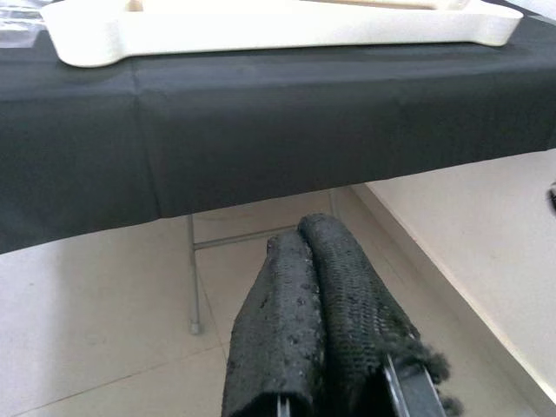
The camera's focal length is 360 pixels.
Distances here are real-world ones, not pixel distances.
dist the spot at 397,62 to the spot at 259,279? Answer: 361 mm.
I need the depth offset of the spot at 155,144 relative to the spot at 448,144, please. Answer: -115 mm.
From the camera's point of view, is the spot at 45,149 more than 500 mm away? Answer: No.
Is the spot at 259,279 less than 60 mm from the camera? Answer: No.
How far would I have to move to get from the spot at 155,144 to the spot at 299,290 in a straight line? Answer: 247 mm.
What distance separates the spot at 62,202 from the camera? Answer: 279 mm.
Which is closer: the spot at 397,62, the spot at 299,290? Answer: The spot at 299,290.
